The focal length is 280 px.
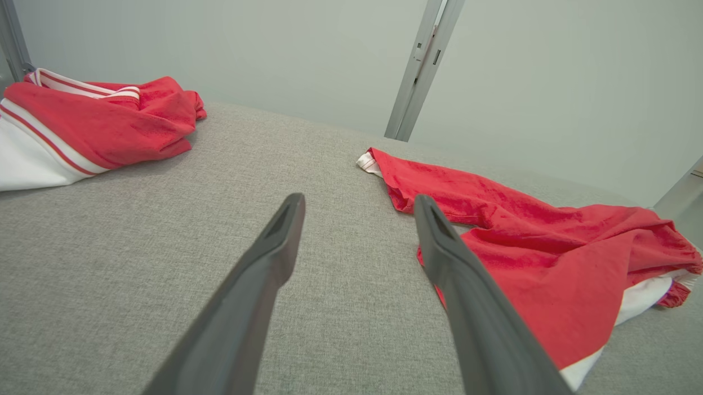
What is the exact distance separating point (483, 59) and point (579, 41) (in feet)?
0.79

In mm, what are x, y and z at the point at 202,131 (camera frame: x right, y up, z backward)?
(-187, 84, -338)

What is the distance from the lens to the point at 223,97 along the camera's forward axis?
2.376 feet

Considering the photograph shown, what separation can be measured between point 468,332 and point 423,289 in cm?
17.0

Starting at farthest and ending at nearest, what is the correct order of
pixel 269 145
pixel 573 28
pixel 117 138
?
1. pixel 573 28
2. pixel 269 145
3. pixel 117 138

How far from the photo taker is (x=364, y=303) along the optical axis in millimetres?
207

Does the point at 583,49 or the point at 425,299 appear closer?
the point at 425,299

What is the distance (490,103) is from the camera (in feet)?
2.41

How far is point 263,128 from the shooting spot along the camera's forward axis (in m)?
0.38

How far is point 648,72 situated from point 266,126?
98.8 cm

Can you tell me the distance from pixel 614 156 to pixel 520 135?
1.101 feet

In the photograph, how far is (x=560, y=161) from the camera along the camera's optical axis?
2.748ft

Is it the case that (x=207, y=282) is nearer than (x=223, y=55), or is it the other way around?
(x=207, y=282)

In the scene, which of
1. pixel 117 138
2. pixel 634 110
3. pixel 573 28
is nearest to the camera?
pixel 117 138

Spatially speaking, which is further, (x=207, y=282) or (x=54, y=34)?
(x=54, y=34)

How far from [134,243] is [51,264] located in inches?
1.93

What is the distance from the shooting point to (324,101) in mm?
730

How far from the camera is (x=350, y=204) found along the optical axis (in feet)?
0.94

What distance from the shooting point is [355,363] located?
17.7 centimetres

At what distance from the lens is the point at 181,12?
1.992 ft

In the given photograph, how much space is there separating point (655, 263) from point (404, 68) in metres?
0.60

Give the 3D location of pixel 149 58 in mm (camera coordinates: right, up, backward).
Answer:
(-516, 355, -667)

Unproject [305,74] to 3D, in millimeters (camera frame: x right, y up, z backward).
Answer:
(-117, 318, -690)
